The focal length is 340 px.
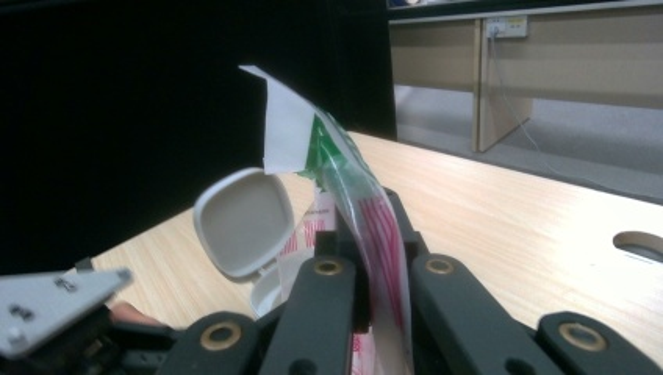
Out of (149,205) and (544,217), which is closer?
(544,217)

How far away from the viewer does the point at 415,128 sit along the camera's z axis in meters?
2.158

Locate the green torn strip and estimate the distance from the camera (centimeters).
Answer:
(318, 149), 11.2 centimeters

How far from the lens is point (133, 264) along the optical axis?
480 millimetres

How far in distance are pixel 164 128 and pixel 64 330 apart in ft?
2.476

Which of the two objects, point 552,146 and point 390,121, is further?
point 552,146

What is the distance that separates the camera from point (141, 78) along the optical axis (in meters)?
0.784

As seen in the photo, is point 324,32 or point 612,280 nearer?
point 612,280

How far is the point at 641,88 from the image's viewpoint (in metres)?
1.249

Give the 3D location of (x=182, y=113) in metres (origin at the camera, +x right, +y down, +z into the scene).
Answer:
(-0.377, -0.187, 0.858)

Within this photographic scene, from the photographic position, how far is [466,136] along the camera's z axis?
1940 mm

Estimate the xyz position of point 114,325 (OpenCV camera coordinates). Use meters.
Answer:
(-0.133, 0.086, 0.208)

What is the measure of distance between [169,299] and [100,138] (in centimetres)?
53.8

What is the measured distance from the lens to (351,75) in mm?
1333

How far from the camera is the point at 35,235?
0.731m

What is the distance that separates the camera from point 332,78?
1.202 metres

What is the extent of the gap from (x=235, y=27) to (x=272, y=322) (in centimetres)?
98.2

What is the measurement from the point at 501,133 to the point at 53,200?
1.902 m
